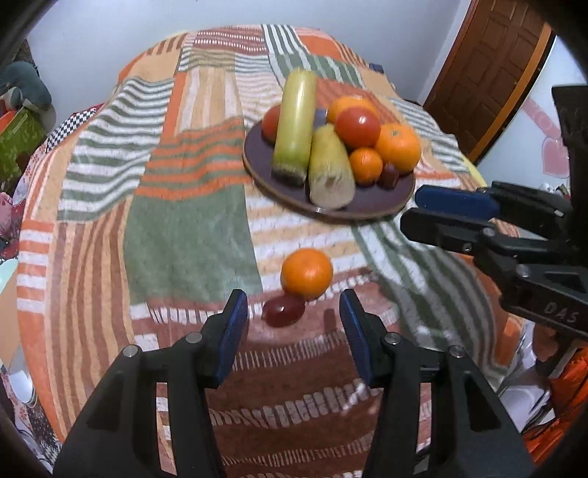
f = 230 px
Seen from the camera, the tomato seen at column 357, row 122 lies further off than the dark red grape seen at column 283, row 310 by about 5.8 centimetres.
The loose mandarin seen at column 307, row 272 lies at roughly 13.8 centimetres from the camera.
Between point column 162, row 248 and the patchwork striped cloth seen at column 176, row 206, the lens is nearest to point column 162, row 248.
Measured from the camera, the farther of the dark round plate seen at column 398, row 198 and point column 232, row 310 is the dark round plate seen at column 398, row 198.
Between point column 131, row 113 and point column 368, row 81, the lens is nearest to point column 131, row 113.
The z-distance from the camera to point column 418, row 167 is 26.9 centimetres.
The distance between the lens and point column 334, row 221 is 19.2 centimetres.
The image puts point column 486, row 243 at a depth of 7.3 centimetres.
